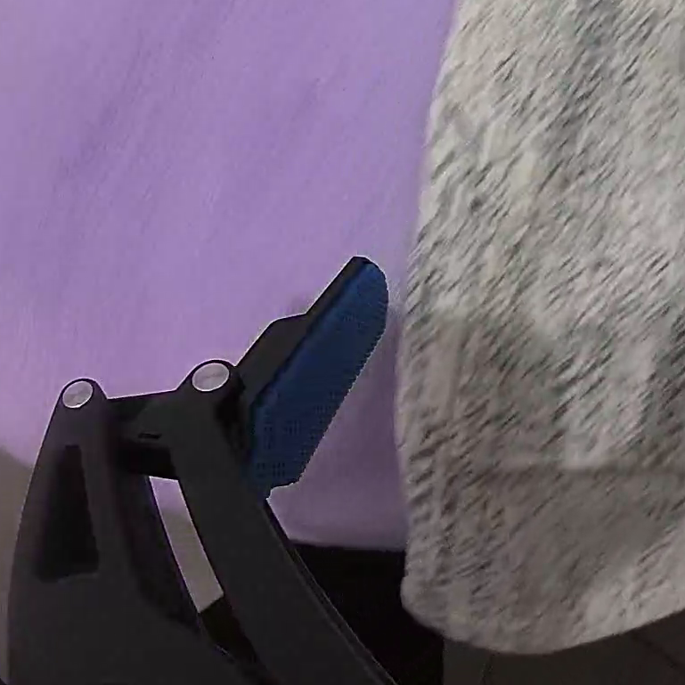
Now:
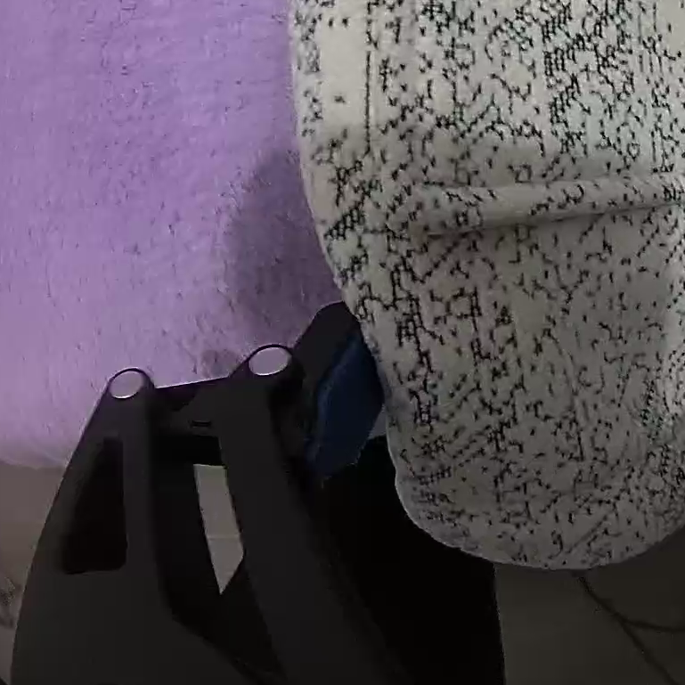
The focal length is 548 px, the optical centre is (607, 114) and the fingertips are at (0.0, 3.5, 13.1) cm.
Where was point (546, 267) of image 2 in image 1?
[529, 493]
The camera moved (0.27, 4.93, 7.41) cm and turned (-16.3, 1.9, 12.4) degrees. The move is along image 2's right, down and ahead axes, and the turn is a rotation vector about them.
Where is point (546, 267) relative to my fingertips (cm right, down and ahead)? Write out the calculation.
Same point in image 1: (529, 493)
Lens distortion: too large to triangulate
Depth by eye ≈ 9.5 cm
Right of the camera = (x − centre x) × depth / focal length = (546 − 607) × 9.5 / 548 = -1.1 cm
Down from the camera = (y − centre y) × depth / focal length = (267 − 114) × 9.5 / 548 = 2.7 cm
Offset = (right, down, depth) − fingertips = (-1.1, 2.7, 9.5) − (0.0, 3.5, 13.1) = (-1.1, -0.8, -3.6) cm
Would the fingertips close on that exact spot? maybe
